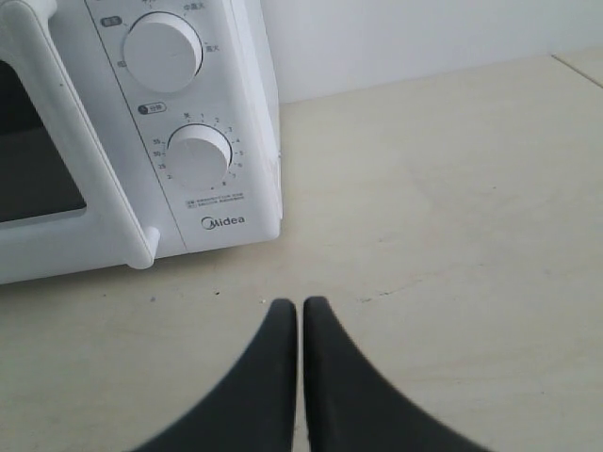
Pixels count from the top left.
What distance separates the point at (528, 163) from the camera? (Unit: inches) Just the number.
18.1

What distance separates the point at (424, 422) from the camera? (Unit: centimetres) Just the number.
6.5

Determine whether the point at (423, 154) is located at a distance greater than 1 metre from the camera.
no

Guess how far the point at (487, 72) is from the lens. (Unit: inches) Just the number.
25.6

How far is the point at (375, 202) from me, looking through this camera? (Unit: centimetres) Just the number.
45.0

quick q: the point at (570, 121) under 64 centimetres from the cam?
yes

